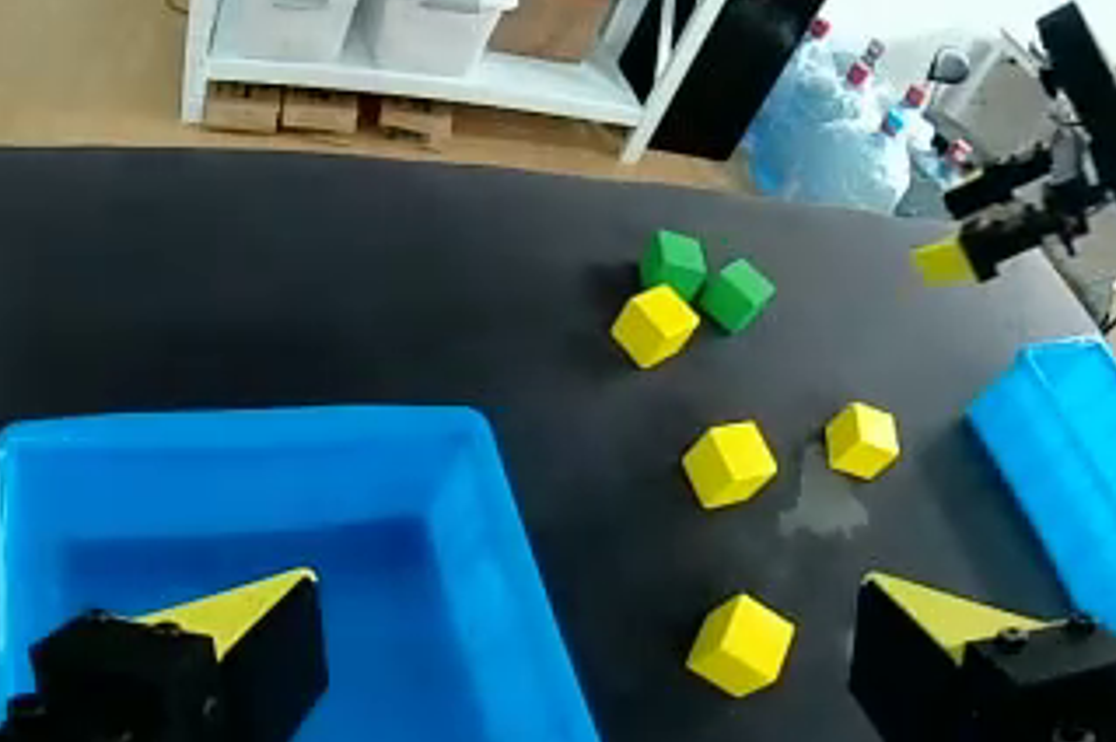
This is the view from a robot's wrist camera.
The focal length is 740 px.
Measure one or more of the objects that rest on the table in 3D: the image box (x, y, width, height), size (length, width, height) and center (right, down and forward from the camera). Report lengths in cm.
1. yellow cube: [686, 592, 108, 104], [3.7, 3.1, 2.9], [7.5, 12.2, 29.8] cm
2. yellow cube: [682, 420, 95, 88], [3.4, 3.1, 2.9], [8.4, 5.0, 35.9] cm
3. yellow cube: [612, 284, 88, 84], [3.6, 3.1, 2.8], [5.2, -2.1, 39.9] cm

